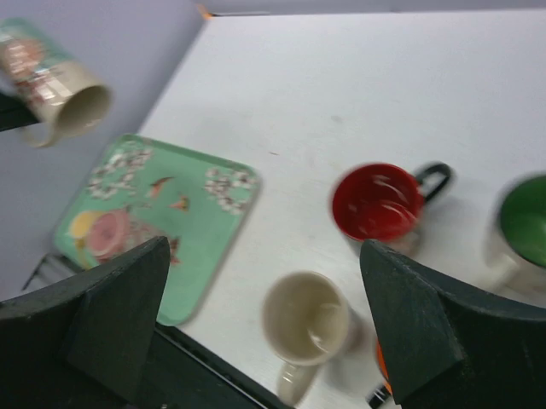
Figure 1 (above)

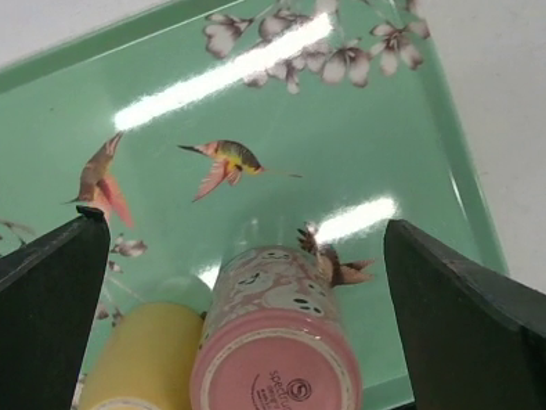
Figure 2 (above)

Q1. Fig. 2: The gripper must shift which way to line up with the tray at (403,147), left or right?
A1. right

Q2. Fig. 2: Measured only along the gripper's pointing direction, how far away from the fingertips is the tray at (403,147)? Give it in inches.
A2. approximately 6.3 inches

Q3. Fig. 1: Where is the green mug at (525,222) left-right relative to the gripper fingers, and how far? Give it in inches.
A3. right: 12.1 inches

